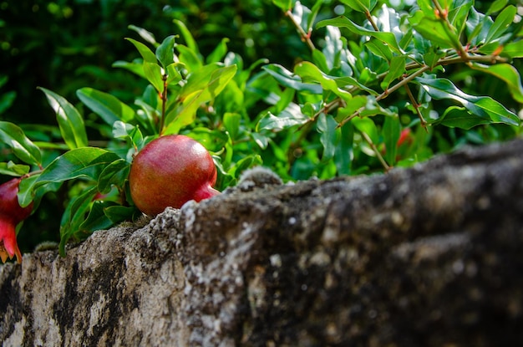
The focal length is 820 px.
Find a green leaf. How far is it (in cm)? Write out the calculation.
Location: (469, 101)
Edge pixels: (415, 79), (520, 122)
Size in pixels = √((520 - 415)² + (122 - 79)²) = 113 px
True size ≈ 9.9 cm
Distance = focal length · true size / size in pixels = 820 · 9.9 / 113 = 71.8 cm
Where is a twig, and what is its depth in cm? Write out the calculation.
Location: (301, 31)
Edge pixels: (286, 10), (314, 48)
Size in pixels = √((314 - 286)² + (48 - 10)²) = 47 px
True size ≈ 5.3 cm
Distance = focal length · true size / size in pixels = 820 · 5.3 / 47 = 92.5 cm
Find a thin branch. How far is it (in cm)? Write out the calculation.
Location: (163, 104)
Edge pixels: (160, 134), (165, 73)
Size in pixels = √((165 - 160)² + (134 - 73)²) = 61 px
True size ≈ 5.9 cm
Distance = focal length · true size / size in pixels = 820 · 5.9 / 61 = 79.3 cm
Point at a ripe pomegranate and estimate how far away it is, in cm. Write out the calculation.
Location: (171, 174)
Edge pixels: (130, 189), (211, 159)
Size in pixels = √((211 - 130)² + (189 - 159)²) = 86 px
True size ≈ 7.6 cm
Distance = focal length · true size / size in pixels = 820 · 7.6 / 86 = 72.5 cm
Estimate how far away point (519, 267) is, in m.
0.475
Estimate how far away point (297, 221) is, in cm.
56.7
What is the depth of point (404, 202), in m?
0.516
